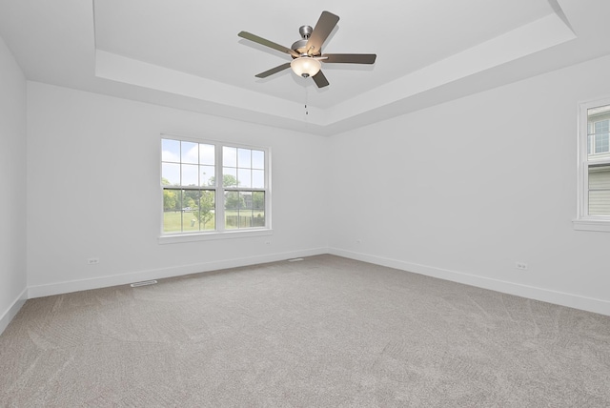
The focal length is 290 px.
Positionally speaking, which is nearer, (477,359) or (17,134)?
(477,359)

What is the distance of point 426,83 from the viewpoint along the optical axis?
13.0ft

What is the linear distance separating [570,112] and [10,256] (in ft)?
20.4

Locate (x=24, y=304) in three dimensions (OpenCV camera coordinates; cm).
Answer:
(-321, 115, 336)

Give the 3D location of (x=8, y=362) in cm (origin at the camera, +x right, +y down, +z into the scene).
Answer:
(-219, 117, 216)

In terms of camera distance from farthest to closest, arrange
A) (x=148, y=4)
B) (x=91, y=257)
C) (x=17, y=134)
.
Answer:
(x=91, y=257)
(x=17, y=134)
(x=148, y=4)

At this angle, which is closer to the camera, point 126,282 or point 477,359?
point 477,359

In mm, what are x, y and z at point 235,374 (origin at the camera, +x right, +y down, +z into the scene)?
(-479, 1179, 2035)

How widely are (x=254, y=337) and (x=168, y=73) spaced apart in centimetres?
356

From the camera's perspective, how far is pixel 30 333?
264 cm

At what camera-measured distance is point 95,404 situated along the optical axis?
173 centimetres

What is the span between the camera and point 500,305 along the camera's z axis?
10.9ft

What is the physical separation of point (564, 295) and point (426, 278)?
1587mm

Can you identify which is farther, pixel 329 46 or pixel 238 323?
pixel 329 46

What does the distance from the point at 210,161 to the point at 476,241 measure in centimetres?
435

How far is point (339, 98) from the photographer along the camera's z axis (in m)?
5.12

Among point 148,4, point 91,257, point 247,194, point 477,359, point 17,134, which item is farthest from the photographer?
point 247,194

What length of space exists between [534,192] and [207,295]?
4229mm

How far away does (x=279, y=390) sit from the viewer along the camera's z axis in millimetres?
1864

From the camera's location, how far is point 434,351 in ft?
7.64

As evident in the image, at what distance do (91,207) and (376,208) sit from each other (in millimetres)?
4530

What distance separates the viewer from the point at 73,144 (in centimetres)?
387

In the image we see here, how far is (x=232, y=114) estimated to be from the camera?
4996 mm
